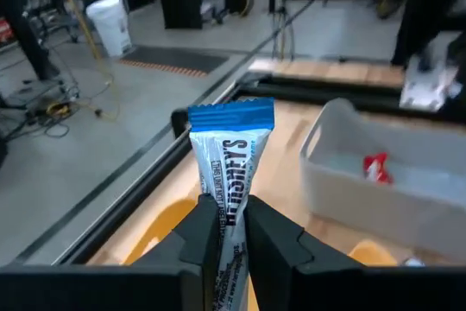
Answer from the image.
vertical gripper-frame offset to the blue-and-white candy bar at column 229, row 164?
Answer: In the end effector frame, the vertical misalignment between the approach axis and the blue-and-white candy bar at column 229, row 164 is 0.8 inches up.
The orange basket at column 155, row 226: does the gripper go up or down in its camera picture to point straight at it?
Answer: To line up on the orange basket at column 155, row 226, the camera view shows the gripper should go down.
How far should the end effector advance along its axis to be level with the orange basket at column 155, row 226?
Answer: The orange basket at column 155, row 226 lies ahead of the gripper tips, along the gripper axis, by 5.2 inches.
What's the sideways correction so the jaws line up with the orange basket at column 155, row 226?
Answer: The left-right offset of the orange basket at column 155, row 226 with respect to the end effector is 2.3 inches to the left.
